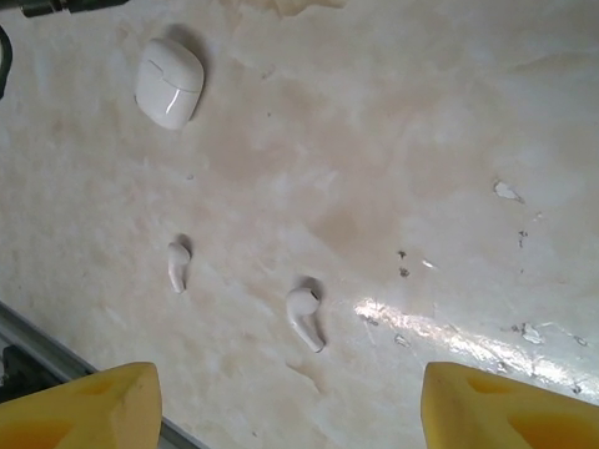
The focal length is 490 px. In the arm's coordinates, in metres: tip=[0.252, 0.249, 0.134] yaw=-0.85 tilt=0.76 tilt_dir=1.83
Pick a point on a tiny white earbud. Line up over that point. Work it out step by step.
Tiny white earbud: pixel (301, 302)
Going straight down, the gripper lands at: (499, 259)
Offset right in the picture ≈ -0.090 m
Offset up in the picture ≈ -0.036 m
Picture right, in the arm's axes = (cos(yaw), sin(yaw)) = (cos(-0.85), sin(-0.85)) = (0.660, -0.751)
Picture up, in the arm's axes = (-sin(yaw), cos(yaw)) = (0.751, 0.660)
Move = offset right · picture right + offset up · picture up = -0.090 · (0.660, -0.751) + (-0.036) · (0.751, 0.660) = (-0.086, 0.044) m
Target = tip + move = (0.252, 0.249) + (-0.086, 0.044) = (0.166, 0.293) m
Distance to move = √((-0.086)² + 0.044²) = 0.097 m
Lined up to begin with (within 0.02 m)? 0.097 ≥ 0.02, so no
